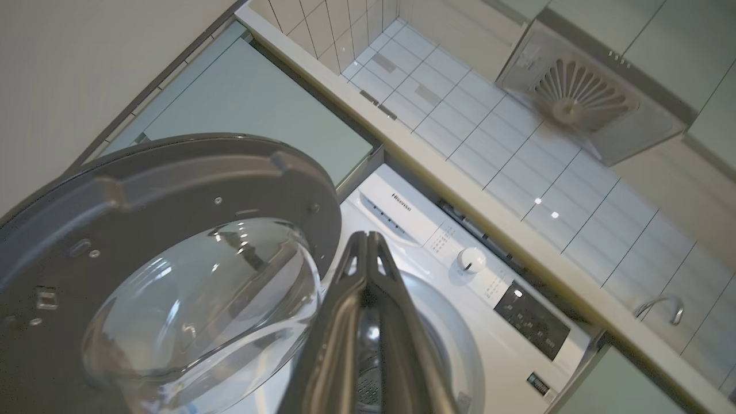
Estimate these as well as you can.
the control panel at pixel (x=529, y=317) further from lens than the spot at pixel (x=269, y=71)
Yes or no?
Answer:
No.
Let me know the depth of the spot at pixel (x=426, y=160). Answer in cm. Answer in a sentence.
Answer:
The distance between the lens and the spot at pixel (x=426, y=160) is 57.3 cm.
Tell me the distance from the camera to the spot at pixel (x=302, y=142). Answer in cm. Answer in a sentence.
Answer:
Measured from the camera, the spot at pixel (x=302, y=142) is 64.8 cm away.
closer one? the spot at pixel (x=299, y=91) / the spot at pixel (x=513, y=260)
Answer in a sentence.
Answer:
From the camera's viewpoint, the closer of the spot at pixel (x=299, y=91) and the spot at pixel (x=513, y=260) is the spot at pixel (x=513, y=260).
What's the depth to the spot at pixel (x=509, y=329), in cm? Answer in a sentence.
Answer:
From the lens, the spot at pixel (x=509, y=329) is about 53.0 cm away.
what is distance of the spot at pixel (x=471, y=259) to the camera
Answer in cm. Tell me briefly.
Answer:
The depth of the spot at pixel (x=471, y=259) is 55.5 cm.
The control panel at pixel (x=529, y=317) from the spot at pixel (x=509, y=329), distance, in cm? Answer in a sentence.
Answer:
Taking depth into account, the control panel at pixel (x=529, y=317) and the spot at pixel (x=509, y=329) are 4.5 cm apart.
